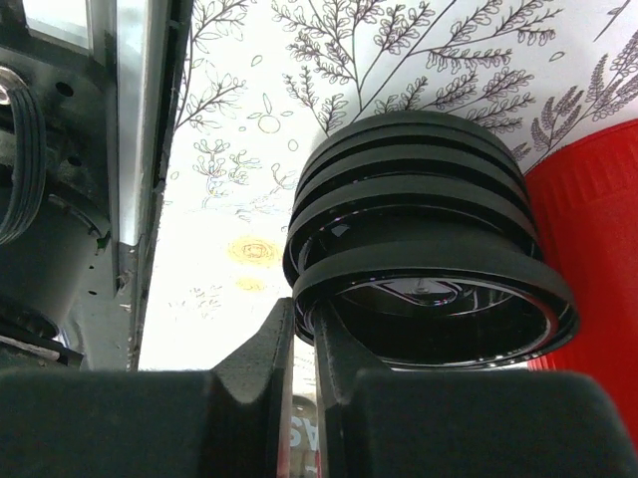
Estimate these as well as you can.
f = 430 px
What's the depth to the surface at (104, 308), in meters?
0.339 m.

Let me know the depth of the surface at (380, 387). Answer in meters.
0.040 m.

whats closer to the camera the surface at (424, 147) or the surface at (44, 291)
The surface at (424, 147).

